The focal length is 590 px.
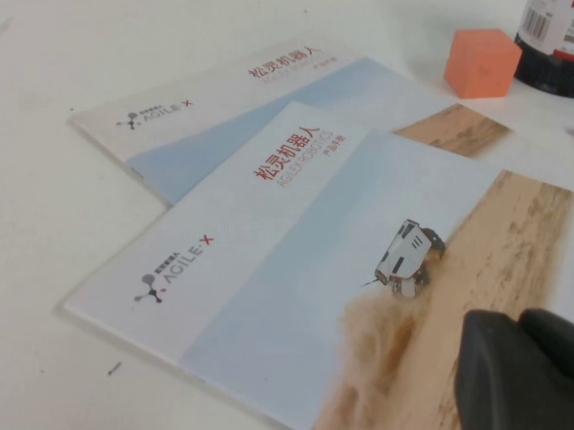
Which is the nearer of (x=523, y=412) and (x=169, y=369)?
(x=523, y=412)

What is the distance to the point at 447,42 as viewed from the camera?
19.68 inches

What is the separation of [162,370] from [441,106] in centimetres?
26.8

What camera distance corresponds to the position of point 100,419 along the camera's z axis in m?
0.238

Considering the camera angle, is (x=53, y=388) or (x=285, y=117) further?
(x=285, y=117)

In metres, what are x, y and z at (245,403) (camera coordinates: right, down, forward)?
(-0.017, 0.076, 0.237)

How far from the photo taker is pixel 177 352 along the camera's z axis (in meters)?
0.254

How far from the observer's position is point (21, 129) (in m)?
0.380

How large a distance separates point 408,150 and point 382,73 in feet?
0.349

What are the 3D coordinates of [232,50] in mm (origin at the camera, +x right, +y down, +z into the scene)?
(-43, -130, 472)

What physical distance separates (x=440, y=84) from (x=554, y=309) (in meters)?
0.222

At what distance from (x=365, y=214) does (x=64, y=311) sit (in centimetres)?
15.8

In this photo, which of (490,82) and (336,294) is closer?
(336,294)

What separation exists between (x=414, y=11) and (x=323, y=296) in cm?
36.4

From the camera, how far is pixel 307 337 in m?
0.259

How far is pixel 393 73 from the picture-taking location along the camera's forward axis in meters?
0.450

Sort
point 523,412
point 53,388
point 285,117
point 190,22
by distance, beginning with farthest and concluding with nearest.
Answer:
1. point 190,22
2. point 285,117
3. point 53,388
4. point 523,412

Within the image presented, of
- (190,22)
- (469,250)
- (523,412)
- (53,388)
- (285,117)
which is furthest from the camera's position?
(190,22)

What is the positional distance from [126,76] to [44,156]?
102 millimetres

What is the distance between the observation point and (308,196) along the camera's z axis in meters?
0.332

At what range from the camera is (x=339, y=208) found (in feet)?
1.063

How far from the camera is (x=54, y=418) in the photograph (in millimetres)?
241

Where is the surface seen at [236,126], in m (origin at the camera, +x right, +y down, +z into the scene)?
(-0.033, -0.058, 0.389)
